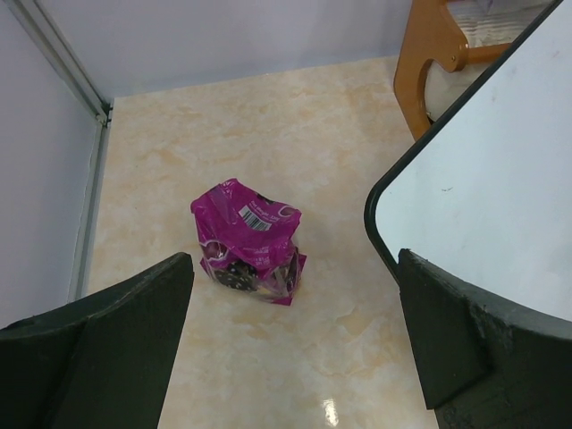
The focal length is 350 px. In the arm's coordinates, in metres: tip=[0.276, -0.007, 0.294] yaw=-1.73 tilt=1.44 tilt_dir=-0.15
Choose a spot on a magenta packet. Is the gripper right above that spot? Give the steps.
Magenta packet: pixel (248, 241)
Going straight down, the gripper lands at: (309, 367)
Error right in the picture: about -0.059 m
Error up in the picture: about 0.108 m
Picture right, in the arm's axes = (cos(yaw), sin(yaw)) = (cos(-1.73), sin(-1.73)) = (-0.159, -0.987)
Picture up, in the arm's axes = (-sin(yaw), cos(yaw)) = (0.987, -0.159)
Move = error right * picture right + error up * picture up = -0.059 * (-0.159, -0.987) + 0.108 * (0.987, -0.159) = (0.116, 0.041) m
Target = tip + move = (0.276, -0.007) + (0.116, 0.041) = (0.392, 0.034) m
Distance to move = sqrt(0.116^2 + 0.041^2) = 0.123 m
Lined up (within 0.02 m)? 0.123 >= 0.02, so no
